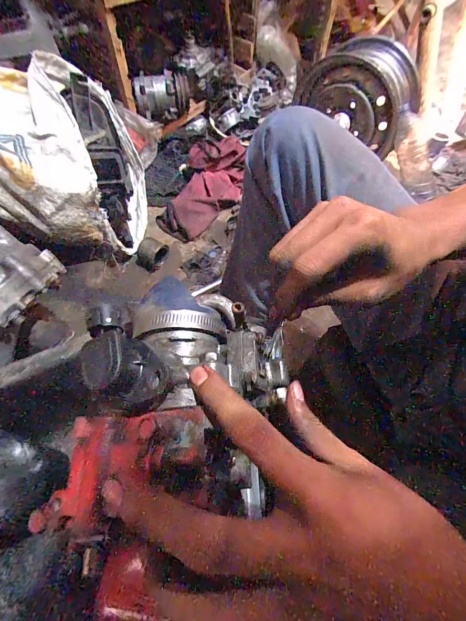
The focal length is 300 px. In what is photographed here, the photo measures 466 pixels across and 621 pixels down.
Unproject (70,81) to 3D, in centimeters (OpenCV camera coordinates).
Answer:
(-39.7, -55.9, 72.9)

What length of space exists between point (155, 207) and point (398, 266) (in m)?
0.913

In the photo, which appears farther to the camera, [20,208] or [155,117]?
[155,117]

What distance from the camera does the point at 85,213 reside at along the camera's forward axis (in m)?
0.729

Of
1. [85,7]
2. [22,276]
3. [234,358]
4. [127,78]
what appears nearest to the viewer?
[234,358]

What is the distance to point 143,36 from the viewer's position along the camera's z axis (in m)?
0.886

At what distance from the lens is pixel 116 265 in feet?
2.777

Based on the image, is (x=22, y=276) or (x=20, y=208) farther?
(x=20, y=208)

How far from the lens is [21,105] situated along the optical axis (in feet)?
2.289

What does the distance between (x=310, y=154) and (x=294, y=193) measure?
0.051 metres

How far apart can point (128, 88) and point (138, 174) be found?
0.308 meters

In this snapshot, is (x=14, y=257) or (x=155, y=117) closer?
(x=14, y=257)

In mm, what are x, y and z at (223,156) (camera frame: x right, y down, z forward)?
(-31, -489, 949)

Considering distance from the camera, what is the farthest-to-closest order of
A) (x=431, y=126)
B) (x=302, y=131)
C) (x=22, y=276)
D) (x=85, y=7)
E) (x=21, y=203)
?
1. (x=431, y=126)
2. (x=85, y=7)
3. (x=21, y=203)
4. (x=22, y=276)
5. (x=302, y=131)

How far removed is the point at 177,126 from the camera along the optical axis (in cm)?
106.6

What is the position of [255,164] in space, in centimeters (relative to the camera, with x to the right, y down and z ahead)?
(3.4, -21.5, 44.1)

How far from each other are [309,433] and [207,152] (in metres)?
0.935

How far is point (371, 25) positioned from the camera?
110.2 centimetres

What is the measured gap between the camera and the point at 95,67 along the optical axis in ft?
2.963

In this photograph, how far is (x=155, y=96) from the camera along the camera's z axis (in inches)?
38.92

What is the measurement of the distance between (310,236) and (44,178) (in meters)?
0.718

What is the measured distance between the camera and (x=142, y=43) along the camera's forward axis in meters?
0.899

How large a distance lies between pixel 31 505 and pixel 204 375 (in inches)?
9.24
